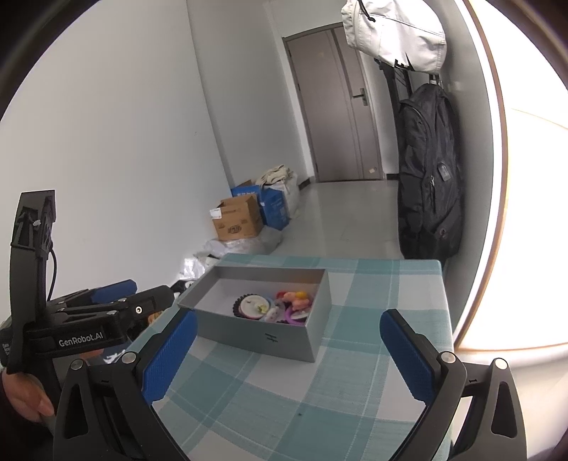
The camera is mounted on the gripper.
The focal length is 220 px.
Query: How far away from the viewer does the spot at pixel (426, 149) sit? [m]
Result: about 0.348 metres
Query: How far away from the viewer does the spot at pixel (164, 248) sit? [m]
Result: about 1.064 metres
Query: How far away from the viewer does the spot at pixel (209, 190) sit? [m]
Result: about 1.318 metres
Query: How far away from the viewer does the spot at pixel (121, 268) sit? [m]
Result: about 0.836 metres
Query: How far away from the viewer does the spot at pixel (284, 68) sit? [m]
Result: about 1.988 metres
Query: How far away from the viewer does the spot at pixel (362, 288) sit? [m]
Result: about 0.308 metres
